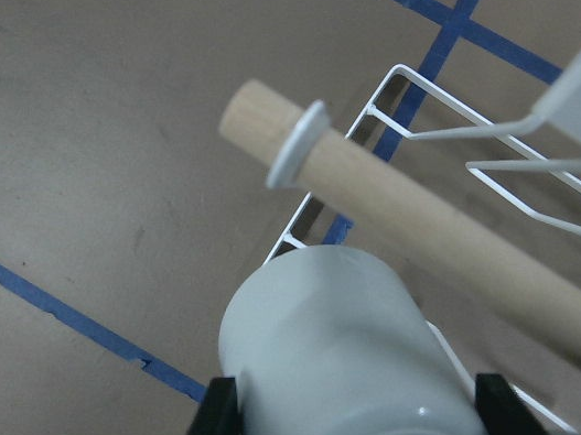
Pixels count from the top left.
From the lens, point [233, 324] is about 17.0 cm away.
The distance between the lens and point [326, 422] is 11.9 cm.
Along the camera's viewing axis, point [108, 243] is 28.6 cm out.
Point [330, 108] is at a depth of 27.0 cm.
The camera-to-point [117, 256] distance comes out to 28.5 cm.
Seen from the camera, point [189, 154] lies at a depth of 27.9 cm.
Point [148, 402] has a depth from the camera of 28.6 cm.
